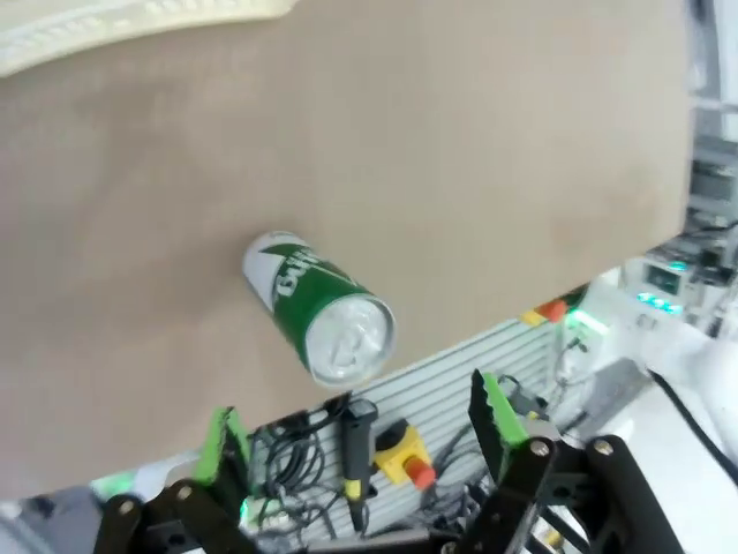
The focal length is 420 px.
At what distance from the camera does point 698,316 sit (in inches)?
89.90

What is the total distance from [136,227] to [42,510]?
5.604 ft

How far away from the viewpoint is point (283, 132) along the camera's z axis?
0.934 feet

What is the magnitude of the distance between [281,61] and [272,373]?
0.251 m

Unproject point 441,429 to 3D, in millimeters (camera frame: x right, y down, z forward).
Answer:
(130, 264, 720)

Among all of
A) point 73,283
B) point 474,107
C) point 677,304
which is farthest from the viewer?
point 677,304

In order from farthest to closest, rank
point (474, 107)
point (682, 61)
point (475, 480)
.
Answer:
point (475, 480) → point (682, 61) → point (474, 107)

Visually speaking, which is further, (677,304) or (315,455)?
(677,304)

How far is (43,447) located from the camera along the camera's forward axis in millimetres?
264

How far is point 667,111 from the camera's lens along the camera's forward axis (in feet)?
1.790

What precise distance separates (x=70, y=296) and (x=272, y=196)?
0.168 metres

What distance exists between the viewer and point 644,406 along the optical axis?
9.648 ft

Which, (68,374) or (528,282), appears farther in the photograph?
(528,282)

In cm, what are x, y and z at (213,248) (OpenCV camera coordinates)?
(-11.3, -2.6, 29.0)

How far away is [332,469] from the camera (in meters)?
0.597

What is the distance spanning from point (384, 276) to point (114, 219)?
228 mm

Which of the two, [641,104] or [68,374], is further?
[641,104]

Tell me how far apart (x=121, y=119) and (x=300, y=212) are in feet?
0.493

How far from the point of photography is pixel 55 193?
21.9 centimetres

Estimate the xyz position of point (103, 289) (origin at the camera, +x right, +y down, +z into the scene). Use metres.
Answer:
(-0.190, 0.004, 0.257)

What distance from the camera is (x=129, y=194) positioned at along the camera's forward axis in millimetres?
247

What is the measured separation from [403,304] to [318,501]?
0.410 m

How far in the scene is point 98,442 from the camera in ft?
0.949
